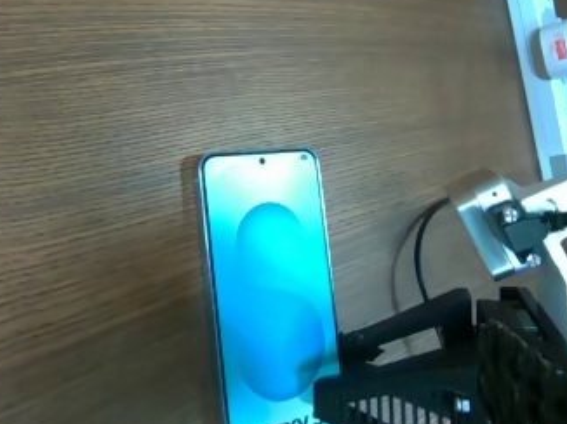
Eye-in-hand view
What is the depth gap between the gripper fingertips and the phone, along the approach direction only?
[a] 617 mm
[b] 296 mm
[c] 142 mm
c

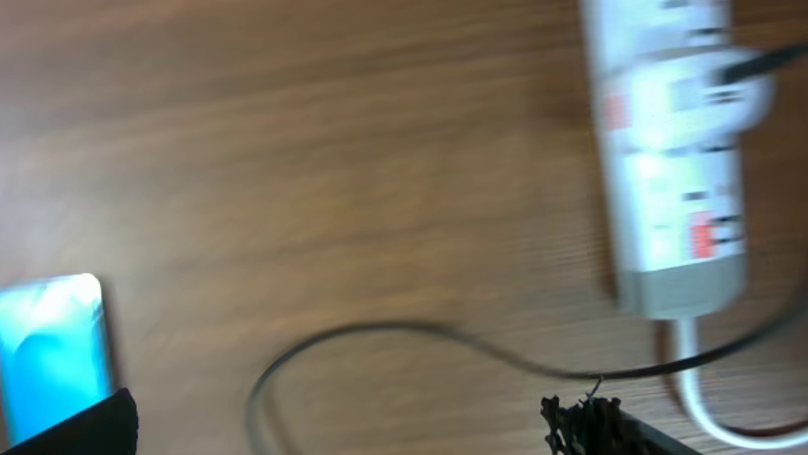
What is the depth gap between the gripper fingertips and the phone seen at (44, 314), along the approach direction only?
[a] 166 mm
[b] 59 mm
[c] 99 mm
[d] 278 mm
a

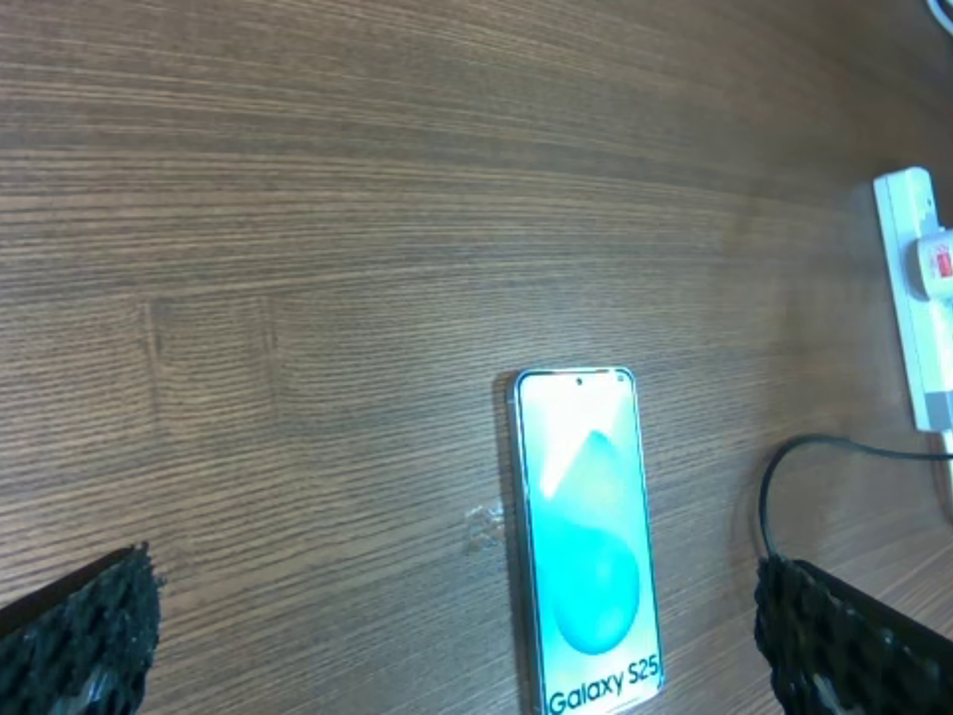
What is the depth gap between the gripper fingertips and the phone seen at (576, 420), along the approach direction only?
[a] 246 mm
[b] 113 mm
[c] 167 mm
c

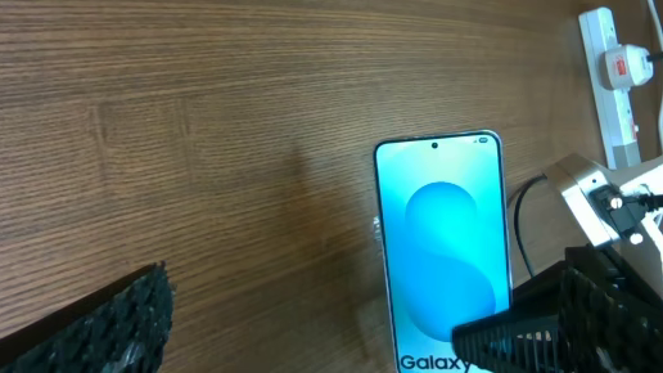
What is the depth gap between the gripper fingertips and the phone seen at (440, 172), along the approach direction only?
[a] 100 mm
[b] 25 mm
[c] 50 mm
a

